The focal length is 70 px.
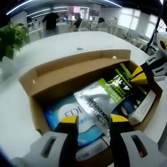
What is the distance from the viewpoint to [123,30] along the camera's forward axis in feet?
10.468

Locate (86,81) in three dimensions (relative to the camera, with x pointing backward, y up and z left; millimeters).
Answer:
(-165, 5, -6)

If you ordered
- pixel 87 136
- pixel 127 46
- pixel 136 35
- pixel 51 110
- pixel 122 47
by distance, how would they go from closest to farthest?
1. pixel 87 136
2. pixel 51 110
3. pixel 122 47
4. pixel 127 46
5. pixel 136 35

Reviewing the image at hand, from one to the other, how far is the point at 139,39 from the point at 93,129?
251.7 cm

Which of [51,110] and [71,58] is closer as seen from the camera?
[51,110]

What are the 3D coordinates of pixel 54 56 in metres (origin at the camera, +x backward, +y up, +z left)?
(-0.362, 0.147, 0.165)

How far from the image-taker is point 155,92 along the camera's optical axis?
13.9 centimetres

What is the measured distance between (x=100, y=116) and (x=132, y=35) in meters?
5.046

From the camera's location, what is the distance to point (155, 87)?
136 millimetres

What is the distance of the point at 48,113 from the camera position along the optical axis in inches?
5.60

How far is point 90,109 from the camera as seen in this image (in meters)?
0.149

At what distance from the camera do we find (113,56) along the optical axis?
270 millimetres

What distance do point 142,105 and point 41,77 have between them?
291 millimetres

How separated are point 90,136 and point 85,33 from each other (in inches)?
36.91

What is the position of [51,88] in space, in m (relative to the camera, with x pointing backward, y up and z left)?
(-0.129, -0.009, 0.060)

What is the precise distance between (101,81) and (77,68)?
107 mm

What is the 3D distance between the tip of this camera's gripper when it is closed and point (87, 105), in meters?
0.030

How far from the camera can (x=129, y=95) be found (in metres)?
0.150

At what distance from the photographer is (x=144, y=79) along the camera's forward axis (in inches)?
5.09

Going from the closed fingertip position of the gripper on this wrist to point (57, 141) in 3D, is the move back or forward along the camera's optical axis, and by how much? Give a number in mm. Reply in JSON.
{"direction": "back", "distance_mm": 79}

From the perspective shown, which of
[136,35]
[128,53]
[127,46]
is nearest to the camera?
[128,53]

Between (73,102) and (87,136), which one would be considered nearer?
(87,136)

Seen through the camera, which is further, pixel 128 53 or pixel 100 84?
pixel 128 53

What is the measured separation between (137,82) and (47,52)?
0.490 meters

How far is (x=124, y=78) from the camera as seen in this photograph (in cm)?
17.5

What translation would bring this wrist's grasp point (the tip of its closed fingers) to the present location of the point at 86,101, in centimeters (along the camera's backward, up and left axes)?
(-3.4, 1.0, 0.9)

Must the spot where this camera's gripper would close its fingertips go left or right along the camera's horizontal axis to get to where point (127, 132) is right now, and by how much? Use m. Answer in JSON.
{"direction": "right", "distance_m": 0.027}
